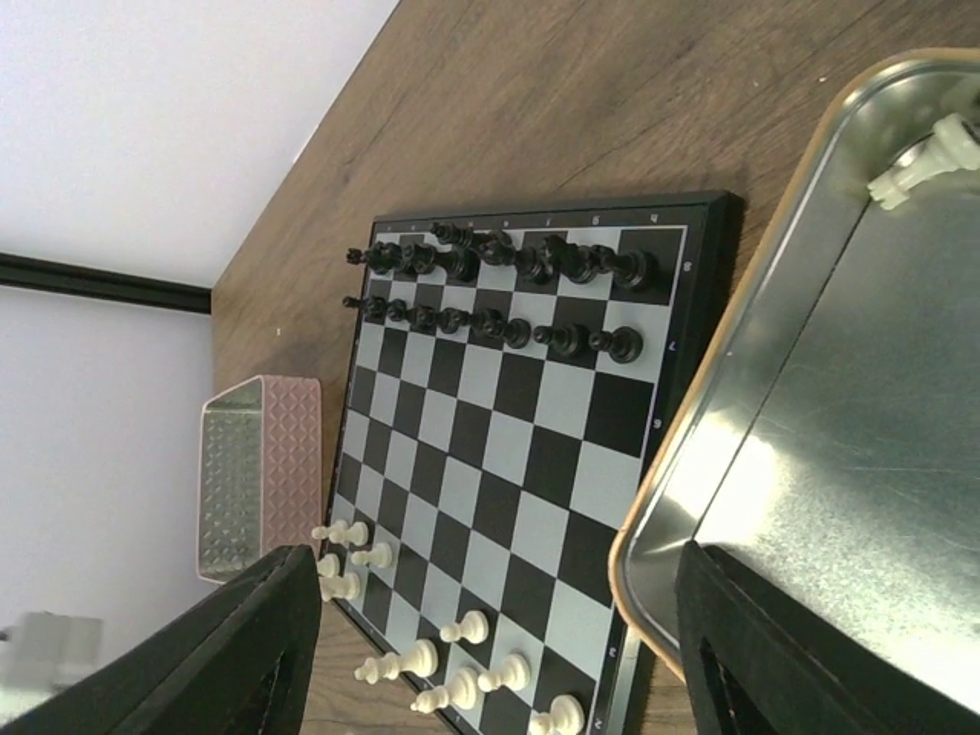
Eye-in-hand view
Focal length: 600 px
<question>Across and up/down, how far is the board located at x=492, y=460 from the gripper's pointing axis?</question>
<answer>left 0.001 m and down 0.105 m</answer>
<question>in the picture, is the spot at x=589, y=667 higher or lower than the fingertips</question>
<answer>lower</answer>
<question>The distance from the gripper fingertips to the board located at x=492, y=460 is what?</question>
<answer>0.218 m</answer>
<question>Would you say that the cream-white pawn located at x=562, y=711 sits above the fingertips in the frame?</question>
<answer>no</answer>
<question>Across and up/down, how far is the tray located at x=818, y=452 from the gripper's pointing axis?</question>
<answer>right 0.111 m and down 0.041 m</answer>
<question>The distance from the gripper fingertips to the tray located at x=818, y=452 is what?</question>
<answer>0.157 m</answer>
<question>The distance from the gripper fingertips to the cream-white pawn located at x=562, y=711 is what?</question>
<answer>0.196 m</answer>
